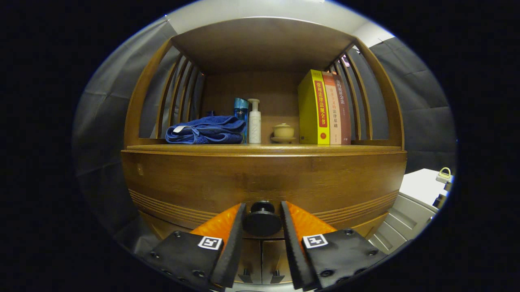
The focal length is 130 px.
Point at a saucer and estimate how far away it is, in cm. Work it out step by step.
Location: (278, 139)
Edges: (272, 139), (293, 140)
Apparent span = √((293 - 272)² + (140 - 139)²) = 21 px
Physical span ≈ 7.2 cm
Depth = focal length × physical span / apparent span = 130 × 7.2 / 21 = 44.6 cm
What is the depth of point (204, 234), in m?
0.079
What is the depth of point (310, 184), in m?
0.151
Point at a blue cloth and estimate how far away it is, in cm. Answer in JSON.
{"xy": [210, 130], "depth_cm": 25.2}
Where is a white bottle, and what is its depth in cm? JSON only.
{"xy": [255, 118], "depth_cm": 45.9}
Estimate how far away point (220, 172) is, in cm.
15.2
